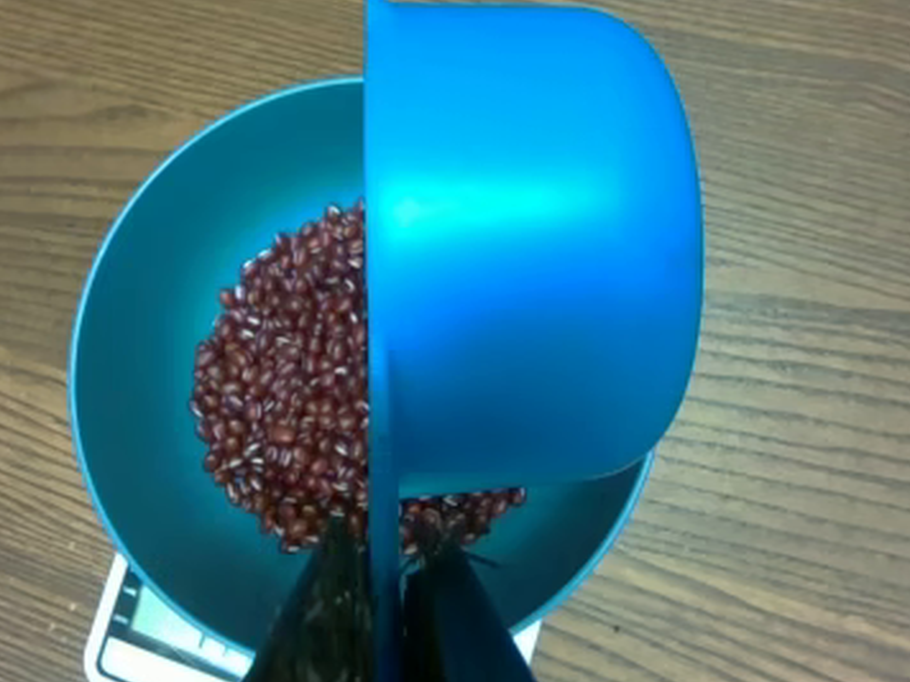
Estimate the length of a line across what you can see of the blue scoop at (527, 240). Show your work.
True size: about 3.8 cm
Endpoints: (368, 245), (698, 236)
Size in pixels = sqrt((698 - 368)^2 + (245 - 236)^2) = 330 px
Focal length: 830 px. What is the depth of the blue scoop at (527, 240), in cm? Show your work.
Distance = focal length * true size / size in pixels = 830 * 3.8 / 330 = 9.6 cm
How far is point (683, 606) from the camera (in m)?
0.302
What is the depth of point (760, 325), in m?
0.324
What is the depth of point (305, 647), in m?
0.066
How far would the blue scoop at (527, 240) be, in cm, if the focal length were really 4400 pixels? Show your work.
Distance = focal length * true size / size in pixels = 4400 * 3.8 / 330 = 50.7 cm
